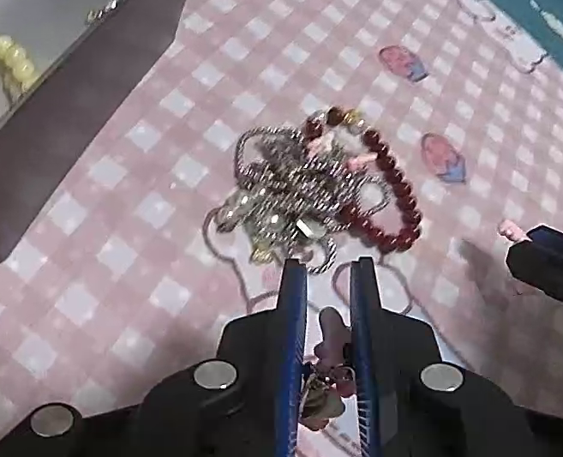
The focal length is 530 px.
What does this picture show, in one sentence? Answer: It shows a gripper over a pink checked cloth with a tangled heap of jewellery on it.
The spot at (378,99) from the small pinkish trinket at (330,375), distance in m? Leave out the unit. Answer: 0.19
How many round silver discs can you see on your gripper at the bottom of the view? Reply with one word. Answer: Three
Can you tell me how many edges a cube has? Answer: Twelve edges
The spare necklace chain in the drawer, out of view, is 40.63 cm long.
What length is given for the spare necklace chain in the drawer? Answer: The spare necklace chain is 40.63 cm long.
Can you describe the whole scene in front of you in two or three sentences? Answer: A tangled pile of chains and beaded jewellery lies on a pink and white checked cloth with printed drawings. My dark gripper is at the bottom of the view with some brownish-pink stones between its jaws, and another dark tool tip with something pink at its end is at the right. Part of a grey box with pale yellow beads in it shows at the top left.
